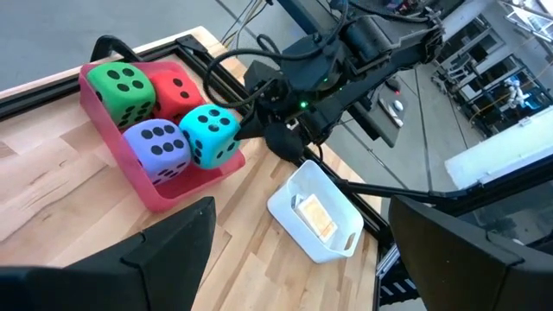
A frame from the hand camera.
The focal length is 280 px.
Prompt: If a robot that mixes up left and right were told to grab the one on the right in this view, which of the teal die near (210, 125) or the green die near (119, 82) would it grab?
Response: The green die

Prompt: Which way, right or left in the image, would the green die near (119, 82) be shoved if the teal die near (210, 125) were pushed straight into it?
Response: Left

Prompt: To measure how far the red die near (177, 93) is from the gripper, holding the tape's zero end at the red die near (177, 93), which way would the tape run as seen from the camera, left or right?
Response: Right

